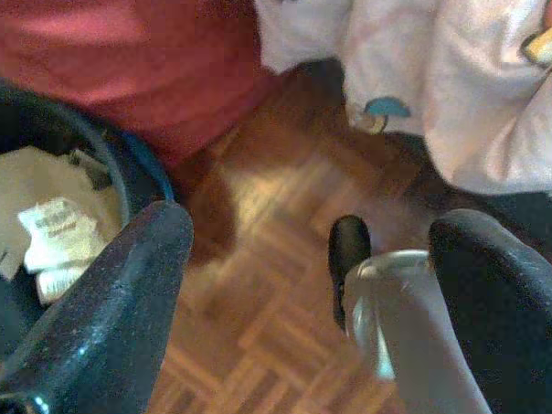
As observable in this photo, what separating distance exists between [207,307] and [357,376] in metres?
0.287

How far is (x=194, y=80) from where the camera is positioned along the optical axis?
0.448 meters

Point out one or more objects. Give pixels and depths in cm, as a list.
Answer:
- dark bin [99,185]: 44.5 cm
- wooden floor [263,336]: 64.3 cm

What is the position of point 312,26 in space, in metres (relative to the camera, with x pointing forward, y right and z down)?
(0.335, 0.033, -0.165)

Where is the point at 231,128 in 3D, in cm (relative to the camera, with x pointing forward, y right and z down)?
(63.8, -7.7, -13.6)

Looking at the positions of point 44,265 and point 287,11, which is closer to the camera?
point 287,11

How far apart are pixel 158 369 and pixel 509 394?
0.232 feet

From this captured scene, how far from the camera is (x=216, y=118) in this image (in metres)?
0.559

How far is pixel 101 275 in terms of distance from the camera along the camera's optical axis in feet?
0.214

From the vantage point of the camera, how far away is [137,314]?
2.60 inches

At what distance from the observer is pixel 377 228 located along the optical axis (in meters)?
0.623

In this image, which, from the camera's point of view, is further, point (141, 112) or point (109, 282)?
point (141, 112)

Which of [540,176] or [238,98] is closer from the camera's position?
[540,176]

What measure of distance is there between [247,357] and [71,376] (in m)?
0.642

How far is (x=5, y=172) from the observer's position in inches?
18.39

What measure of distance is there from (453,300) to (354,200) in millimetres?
545

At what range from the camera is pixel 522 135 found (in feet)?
0.785

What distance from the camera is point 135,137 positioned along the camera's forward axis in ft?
1.591
